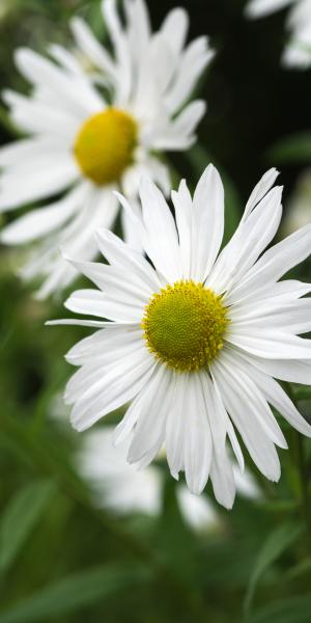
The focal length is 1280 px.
the white petal seen at <219, 447> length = 2.6 cm.
the yellow disc floret seen at <185, 325> real width = 1.8 cm.
distance from camera to the yellow disc floret seen at <185, 325> = 25.4 cm.
